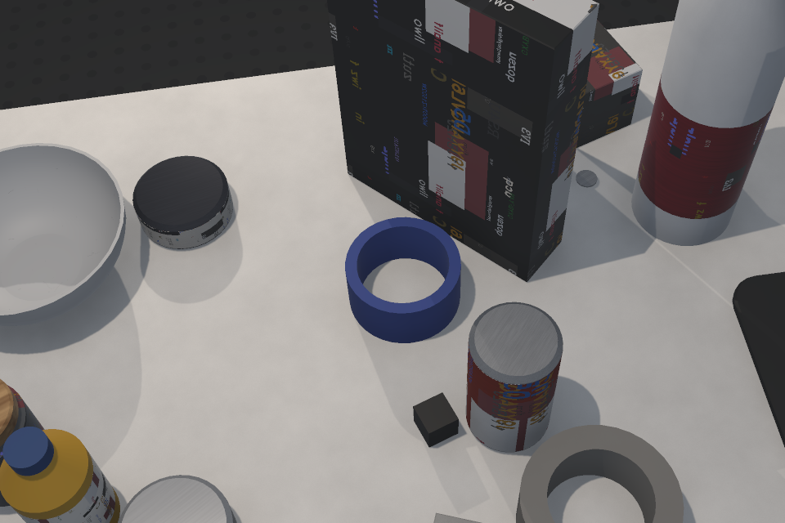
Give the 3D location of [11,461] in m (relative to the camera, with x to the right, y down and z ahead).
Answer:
(-0.251, 0.132, 0.694)

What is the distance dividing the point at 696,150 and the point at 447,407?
277 millimetres

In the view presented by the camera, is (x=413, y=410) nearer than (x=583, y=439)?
No

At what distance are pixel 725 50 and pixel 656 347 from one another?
256mm

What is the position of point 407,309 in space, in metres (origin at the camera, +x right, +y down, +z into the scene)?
(0.012, 0.038, 0.839)

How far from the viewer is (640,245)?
3.024 feet

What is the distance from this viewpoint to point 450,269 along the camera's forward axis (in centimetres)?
85.8

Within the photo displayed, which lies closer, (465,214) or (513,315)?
(513,315)

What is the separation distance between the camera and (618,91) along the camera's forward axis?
3.104 feet

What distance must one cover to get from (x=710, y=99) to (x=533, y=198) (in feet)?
0.486

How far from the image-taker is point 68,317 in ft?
2.966

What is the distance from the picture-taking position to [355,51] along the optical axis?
0.828 metres

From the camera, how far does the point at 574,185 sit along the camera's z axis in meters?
0.962

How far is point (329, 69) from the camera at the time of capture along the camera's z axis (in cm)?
105.7

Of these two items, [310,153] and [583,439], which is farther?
[310,153]

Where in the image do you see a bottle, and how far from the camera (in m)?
[55,479], 0.711 m

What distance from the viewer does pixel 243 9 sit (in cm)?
218.7

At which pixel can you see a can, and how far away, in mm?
(183,202), 925 mm

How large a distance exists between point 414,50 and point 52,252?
0.387 metres
